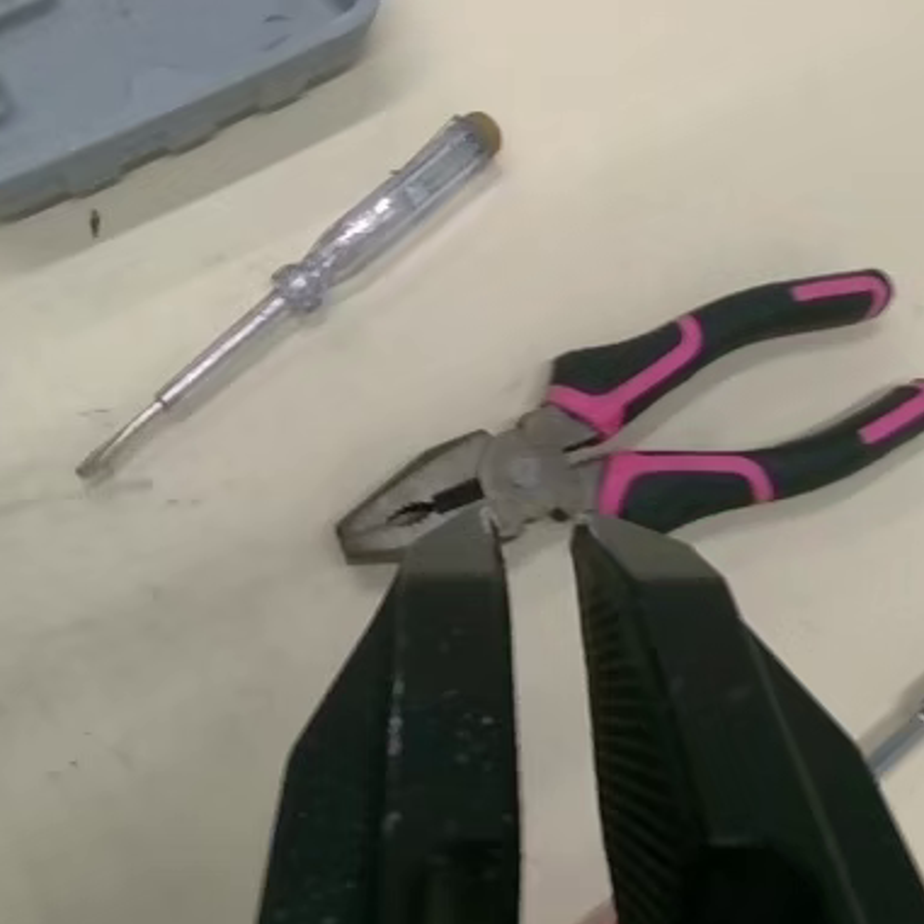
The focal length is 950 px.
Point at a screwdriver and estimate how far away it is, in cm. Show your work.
Pixel: (466, 146)
Opposite edges: (86, 479), (493, 123)
Apparent span = sqrt((493 - 86)^2 + (479 - 123)^2) = 541 px
Physical span ≈ 13.1 cm
Depth = focal length * physical span / apparent span = 950 * 13.1 / 541 = 23.0 cm
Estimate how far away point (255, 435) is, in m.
0.222
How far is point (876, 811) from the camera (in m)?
0.063
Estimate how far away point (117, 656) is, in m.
0.206
